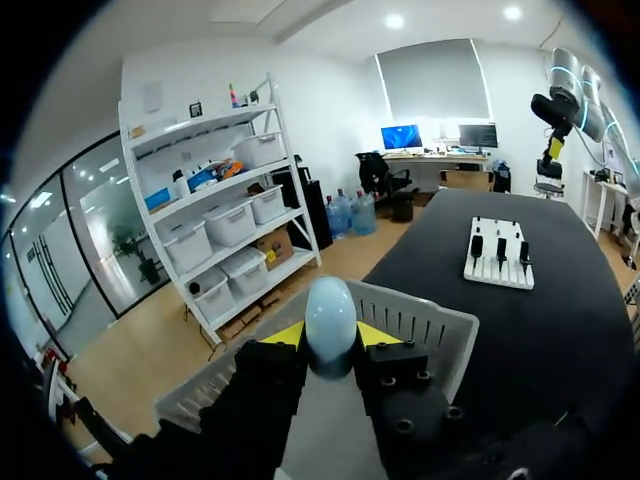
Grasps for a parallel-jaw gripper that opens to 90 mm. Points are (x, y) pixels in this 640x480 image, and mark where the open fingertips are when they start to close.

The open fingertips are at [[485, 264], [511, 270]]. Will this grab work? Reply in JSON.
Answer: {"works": false, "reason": "slips"}

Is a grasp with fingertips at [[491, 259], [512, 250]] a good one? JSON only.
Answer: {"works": true}

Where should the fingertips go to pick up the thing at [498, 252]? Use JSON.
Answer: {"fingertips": [[489, 253], [511, 255]]}

